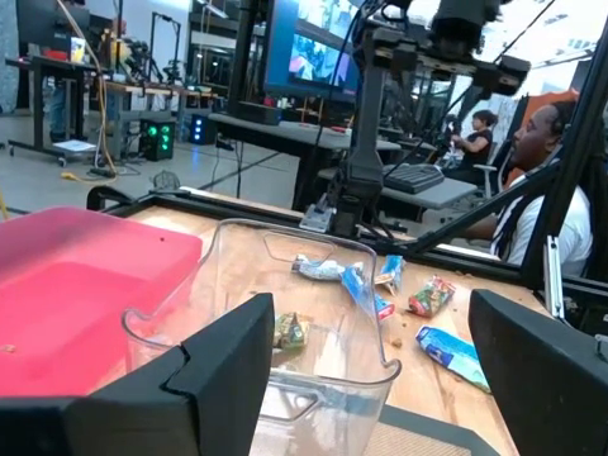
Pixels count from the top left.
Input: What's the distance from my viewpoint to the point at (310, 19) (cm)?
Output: approx. 124.9 cm
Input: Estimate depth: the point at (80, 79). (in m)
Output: approx. 3.691 m
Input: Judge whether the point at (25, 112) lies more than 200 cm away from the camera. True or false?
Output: true
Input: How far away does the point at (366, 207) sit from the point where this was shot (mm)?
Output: approx. 782 mm
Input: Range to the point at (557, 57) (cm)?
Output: approx. 432.6 cm
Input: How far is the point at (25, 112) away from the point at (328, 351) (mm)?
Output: approx. 4955 mm
